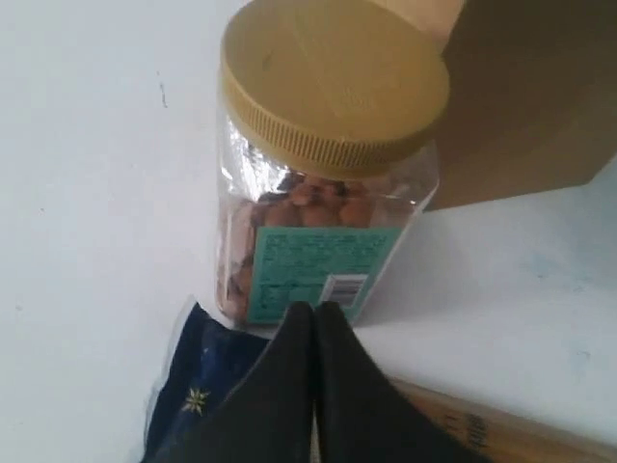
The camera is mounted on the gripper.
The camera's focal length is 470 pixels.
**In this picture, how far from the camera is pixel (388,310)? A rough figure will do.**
30 centimetres from the camera.

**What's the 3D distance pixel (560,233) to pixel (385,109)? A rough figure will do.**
~26 centimetres

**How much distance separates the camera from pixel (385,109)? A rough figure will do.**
Looks like 17 centimetres.

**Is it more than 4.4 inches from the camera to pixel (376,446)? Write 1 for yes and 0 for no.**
0

